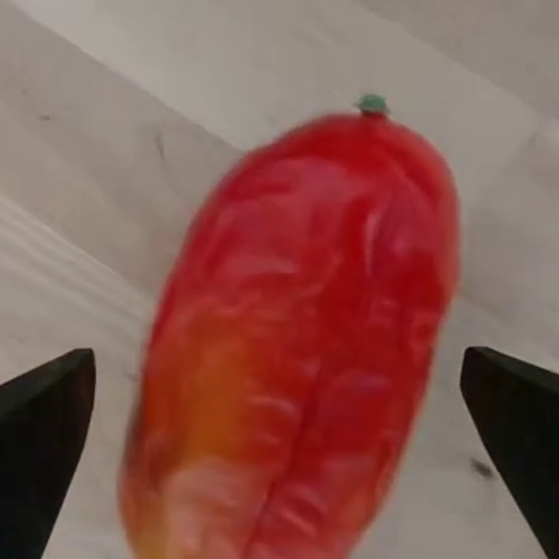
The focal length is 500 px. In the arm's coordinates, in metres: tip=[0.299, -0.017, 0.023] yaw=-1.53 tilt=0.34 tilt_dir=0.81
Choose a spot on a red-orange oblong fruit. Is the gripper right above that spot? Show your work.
Red-orange oblong fruit: at (297, 333)
Going straight down, the gripper lands at: (279, 367)
Offset right in the picture ≈ 0.007 m
Offset up in the picture ≈ 0.014 m
Picture right, in the arm's axes = (cos(yaw), sin(yaw)) = (cos(-1.53), sin(-1.53)) = (0.041, -0.999)
Picture up, in the arm's axes = (-sin(yaw), cos(yaw)) = (0.999, 0.041)
Move = offset right × picture right + offset up × picture up = 0.007 × (0.041, -0.999) + 0.014 × (0.999, 0.041) = (0.014, -0.006) m
New position = tip + move = (0.299, -0.017) + (0.014, -0.006) = (0.313, -0.023) m
Distance to move = √(0.014² + (-0.006)²) = 0.015 m
Lined up (within 0.02 m)? 0.015 < 0.02, so yes
